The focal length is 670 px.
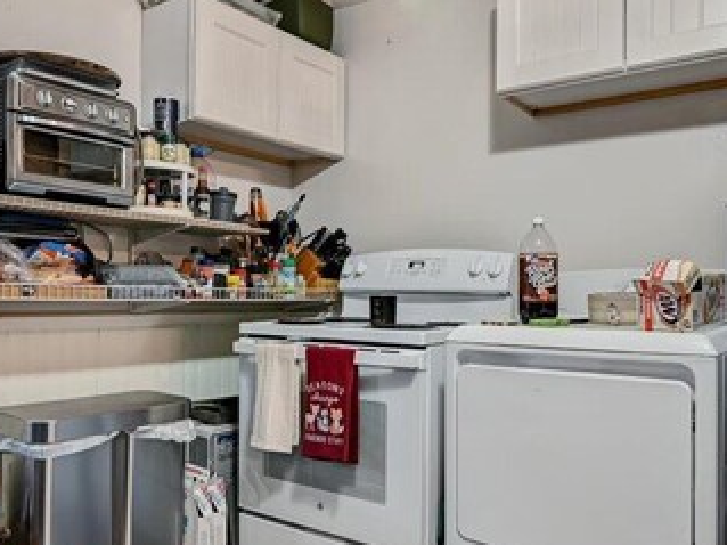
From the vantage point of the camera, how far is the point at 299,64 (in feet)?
10.4

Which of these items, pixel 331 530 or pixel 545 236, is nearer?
pixel 331 530

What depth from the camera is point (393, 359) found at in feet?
7.04

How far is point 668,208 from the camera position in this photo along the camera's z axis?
2543mm

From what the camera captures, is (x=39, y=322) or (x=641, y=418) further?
(x=39, y=322)

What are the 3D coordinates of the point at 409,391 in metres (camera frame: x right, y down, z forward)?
(0.15, 0.38, 2.14)

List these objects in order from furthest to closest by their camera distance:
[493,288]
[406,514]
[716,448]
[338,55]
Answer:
[338,55], [493,288], [406,514], [716,448]

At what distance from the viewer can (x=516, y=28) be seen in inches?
101

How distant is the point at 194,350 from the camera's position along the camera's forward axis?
120 inches

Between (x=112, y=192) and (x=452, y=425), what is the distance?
136 centimetres

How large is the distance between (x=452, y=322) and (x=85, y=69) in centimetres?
160

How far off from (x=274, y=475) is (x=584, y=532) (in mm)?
1172

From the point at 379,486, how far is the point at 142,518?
84 cm

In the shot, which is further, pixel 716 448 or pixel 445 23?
pixel 445 23

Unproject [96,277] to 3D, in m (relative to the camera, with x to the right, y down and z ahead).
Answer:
(-0.93, 0.02, 2.34)

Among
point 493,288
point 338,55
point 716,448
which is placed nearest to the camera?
point 716,448

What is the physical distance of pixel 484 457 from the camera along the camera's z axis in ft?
6.31

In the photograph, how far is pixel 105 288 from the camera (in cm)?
221

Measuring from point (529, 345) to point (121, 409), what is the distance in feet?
4.56

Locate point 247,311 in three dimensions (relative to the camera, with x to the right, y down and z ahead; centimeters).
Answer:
(-57, 20, 331)

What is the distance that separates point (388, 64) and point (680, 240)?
159 centimetres

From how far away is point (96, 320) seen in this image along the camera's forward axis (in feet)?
8.73

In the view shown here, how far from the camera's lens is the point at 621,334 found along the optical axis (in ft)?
5.57
